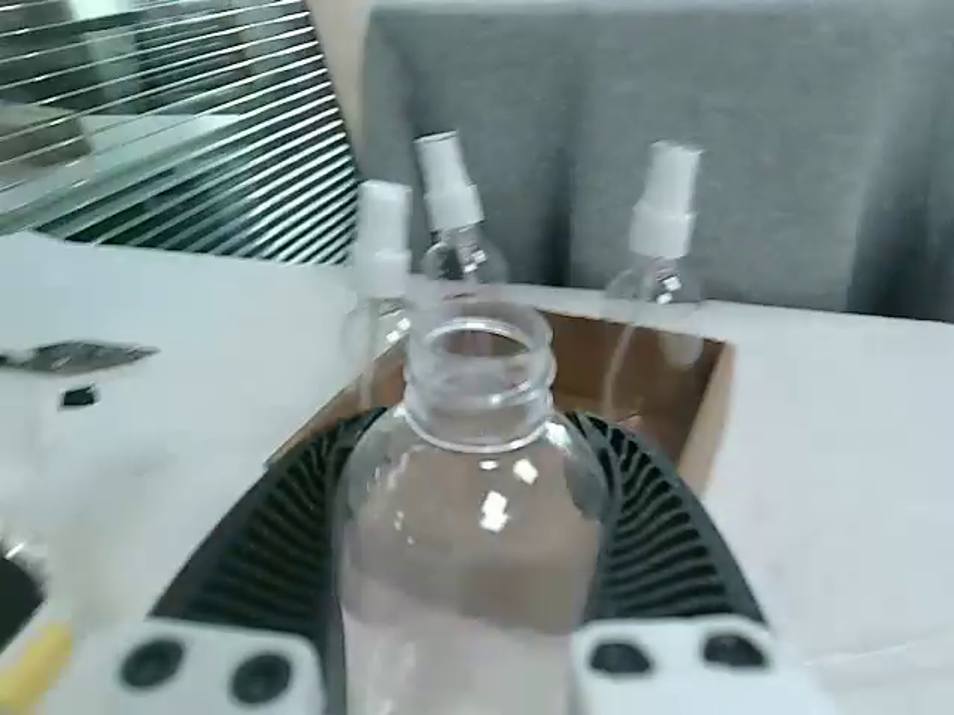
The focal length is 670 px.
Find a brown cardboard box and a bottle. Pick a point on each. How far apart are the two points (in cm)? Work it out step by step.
Brown cardboard box: pixel (667, 401), depth ≈ 38.3 cm
Bottle: pixel (468, 532), depth ≈ 10.6 cm
Offset across the image ≈ 10.5 cm
Depth offset = 38.3 - 10.6 = 27.7 cm
Distance = √(offset across the image² + depth offset²) = √(10.5² + 27.7²) = 29.6 cm
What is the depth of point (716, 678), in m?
0.072
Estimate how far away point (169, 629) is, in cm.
7.7
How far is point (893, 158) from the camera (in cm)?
45.1
